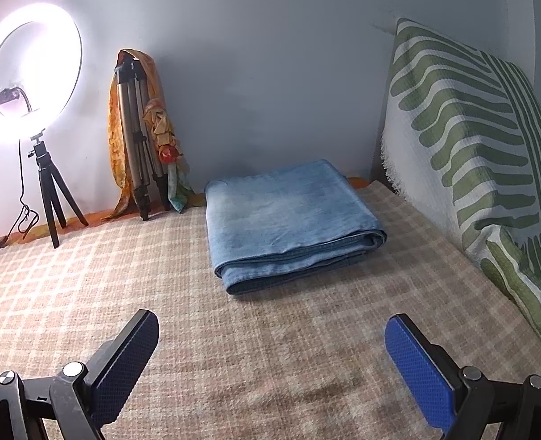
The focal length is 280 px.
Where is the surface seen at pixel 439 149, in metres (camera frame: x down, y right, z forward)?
(-0.143, 0.334, 0.461)

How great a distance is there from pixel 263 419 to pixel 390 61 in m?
0.688

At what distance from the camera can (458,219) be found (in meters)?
0.422

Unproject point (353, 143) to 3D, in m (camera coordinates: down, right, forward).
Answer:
(-0.181, 0.194, 0.612)

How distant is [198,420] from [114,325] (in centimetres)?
17.0

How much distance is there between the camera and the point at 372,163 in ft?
2.139

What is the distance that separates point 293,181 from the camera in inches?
19.75

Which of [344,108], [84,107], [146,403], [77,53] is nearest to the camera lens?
[146,403]

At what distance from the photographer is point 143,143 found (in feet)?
1.463

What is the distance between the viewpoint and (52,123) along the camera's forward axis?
402 millimetres

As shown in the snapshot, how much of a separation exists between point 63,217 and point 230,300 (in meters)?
0.436

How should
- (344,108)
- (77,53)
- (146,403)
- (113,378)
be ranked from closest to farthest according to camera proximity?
(113,378)
(146,403)
(77,53)
(344,108)

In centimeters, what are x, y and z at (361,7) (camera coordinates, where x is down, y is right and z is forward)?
(-45.3, 19.1, 43.1)

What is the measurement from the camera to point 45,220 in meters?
0.488

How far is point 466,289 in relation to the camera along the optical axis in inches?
12.47

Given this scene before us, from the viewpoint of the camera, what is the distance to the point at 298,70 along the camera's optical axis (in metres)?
0.494

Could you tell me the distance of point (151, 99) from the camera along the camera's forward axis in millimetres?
419

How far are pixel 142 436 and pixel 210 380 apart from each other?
0.097 meters

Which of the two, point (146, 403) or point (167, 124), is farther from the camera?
point (167, 124)

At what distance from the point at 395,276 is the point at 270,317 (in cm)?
18.7

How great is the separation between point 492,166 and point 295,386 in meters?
0.494

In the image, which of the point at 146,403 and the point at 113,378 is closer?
the point at 113,378

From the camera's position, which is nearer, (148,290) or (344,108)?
(148,290)
